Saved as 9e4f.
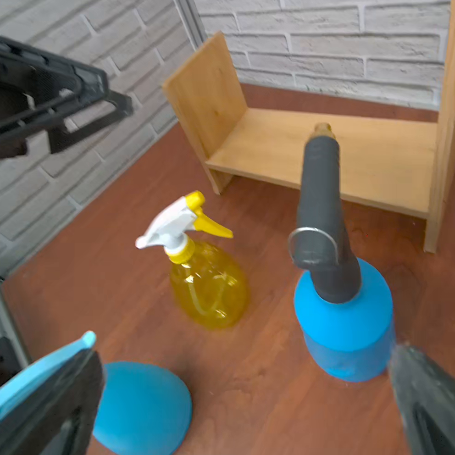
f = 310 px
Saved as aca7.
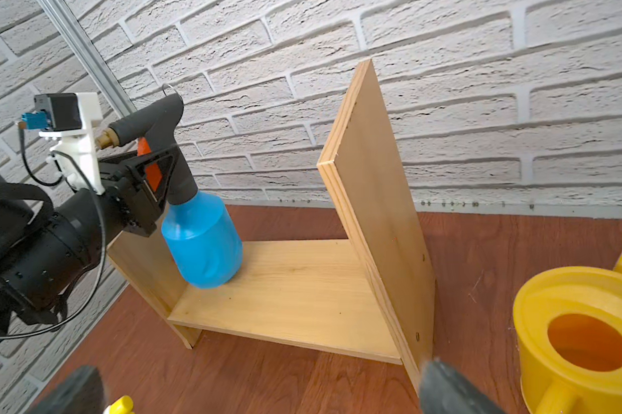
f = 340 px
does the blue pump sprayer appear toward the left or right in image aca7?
left
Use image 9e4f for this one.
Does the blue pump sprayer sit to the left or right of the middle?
right
